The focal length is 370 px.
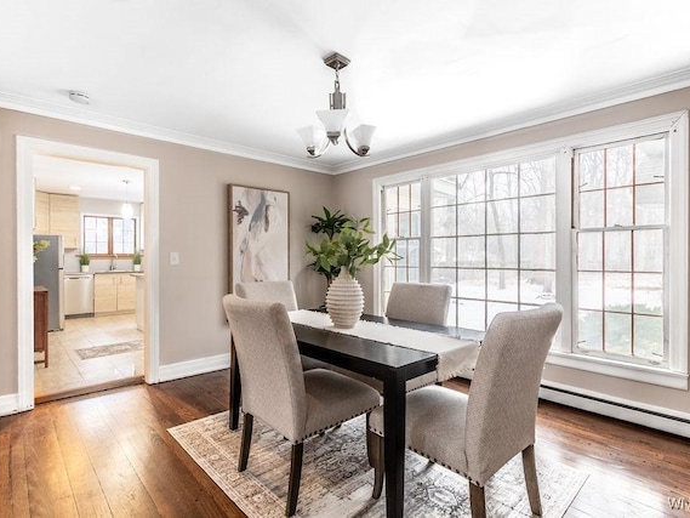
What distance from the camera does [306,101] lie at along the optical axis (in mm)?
2898

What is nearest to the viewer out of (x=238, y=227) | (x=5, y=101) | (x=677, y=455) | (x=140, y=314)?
(x=677, y=455)

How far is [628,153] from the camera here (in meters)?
2.73

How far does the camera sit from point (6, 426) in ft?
8.79

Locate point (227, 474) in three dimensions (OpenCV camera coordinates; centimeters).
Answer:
(-64, 118, 205)

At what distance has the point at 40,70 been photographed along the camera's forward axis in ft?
8.01

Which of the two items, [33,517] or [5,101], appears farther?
[5,101]

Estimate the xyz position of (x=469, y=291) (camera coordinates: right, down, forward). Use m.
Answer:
(1.23, 0.32, 3.68)

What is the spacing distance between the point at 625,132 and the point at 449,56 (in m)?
1.51

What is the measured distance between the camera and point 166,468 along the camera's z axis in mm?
2130

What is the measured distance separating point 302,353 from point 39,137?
279 cm

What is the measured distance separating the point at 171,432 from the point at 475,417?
212 centimetres

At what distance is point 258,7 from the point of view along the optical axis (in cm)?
181

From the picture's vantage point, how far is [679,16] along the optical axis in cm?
183

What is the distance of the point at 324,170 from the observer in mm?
4962

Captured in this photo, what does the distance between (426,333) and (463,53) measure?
167 cm

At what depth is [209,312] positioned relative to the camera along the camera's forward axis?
12.9ft

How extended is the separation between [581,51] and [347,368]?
2.23m

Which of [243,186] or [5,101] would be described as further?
[243,186]

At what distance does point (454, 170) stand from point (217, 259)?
2.62m

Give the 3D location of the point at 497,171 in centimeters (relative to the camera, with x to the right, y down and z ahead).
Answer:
(143, -82, 348)

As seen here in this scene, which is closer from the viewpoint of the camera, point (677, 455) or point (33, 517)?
point (33, 517)

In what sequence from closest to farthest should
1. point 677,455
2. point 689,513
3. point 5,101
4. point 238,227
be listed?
point 689,513 → point 677,455 → point 5,101 → point 238,227
